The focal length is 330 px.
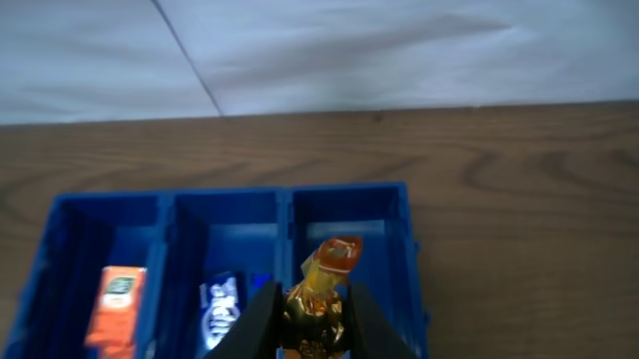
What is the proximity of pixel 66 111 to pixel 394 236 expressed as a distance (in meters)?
0.404

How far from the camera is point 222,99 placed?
36.9 cm

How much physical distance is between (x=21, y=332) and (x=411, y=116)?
0.409m

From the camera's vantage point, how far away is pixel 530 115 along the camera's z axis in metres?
0.387

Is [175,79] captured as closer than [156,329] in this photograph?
No

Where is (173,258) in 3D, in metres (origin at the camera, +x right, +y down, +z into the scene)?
(-0.117, 0.062, 0.265)

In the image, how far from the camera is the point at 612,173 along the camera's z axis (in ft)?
1.155

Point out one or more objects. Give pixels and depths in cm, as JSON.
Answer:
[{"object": "gold-wrapped candy", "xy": [319, 289], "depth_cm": 8.7}, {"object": "blue-wrapped candy", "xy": [221, 305], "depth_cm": 28.8}, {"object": "blue three-compartment tray", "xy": [409, 248], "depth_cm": 24.6}, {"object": "orange candy", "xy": [114, 305], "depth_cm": 27.2}]

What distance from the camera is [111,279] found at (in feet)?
0.916

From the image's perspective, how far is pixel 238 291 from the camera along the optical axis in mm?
295

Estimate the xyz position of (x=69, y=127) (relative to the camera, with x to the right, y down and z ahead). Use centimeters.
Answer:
(-31.3, -7.0, 40.9)

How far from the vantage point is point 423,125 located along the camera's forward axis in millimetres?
388

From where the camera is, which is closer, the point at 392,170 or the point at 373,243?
the point at 373,243

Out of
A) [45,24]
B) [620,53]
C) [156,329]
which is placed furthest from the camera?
[620,53]

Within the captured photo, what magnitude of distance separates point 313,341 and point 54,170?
0.438 meters

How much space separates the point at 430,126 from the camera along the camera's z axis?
386 millimetres

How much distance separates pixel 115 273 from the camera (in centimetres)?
28.1

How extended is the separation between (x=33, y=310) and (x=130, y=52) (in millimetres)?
228
